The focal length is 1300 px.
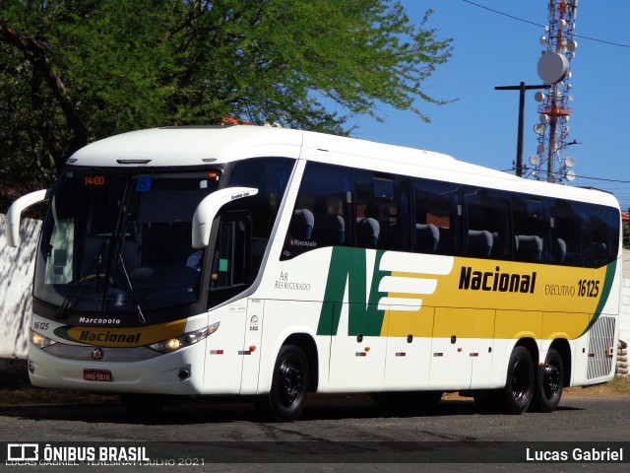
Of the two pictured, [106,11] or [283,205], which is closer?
[283,205]

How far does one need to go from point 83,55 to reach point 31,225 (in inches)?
106

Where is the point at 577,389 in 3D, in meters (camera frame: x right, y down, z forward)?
(6.18, 3.60, 30.67)

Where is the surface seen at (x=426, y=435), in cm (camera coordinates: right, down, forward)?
(132, 234, 1538)

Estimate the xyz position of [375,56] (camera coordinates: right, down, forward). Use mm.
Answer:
(1095, -3248, 23547)

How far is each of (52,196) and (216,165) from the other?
2.20m

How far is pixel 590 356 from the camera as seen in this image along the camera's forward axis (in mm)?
22828

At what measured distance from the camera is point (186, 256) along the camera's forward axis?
47.6 feet

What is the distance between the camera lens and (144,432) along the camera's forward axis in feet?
45.0

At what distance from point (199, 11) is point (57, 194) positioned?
288 inches

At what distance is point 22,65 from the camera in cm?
2164

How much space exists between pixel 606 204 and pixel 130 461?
14.5 m

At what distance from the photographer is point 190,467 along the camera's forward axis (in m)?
11.0

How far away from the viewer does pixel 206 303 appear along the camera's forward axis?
14516 mm

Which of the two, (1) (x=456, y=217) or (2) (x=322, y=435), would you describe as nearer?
(2) (x=322, y=435)

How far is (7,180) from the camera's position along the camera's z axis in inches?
918

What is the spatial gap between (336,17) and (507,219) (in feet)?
16.0

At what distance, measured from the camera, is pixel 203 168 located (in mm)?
14867

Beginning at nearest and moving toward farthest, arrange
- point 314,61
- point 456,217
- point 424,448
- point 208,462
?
point 208,462 < point 424,448 < point 456,217 < point 314,61

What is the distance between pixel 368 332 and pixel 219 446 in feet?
16.7

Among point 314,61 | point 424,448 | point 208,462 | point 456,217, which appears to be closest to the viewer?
point 208,462

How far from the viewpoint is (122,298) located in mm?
14586
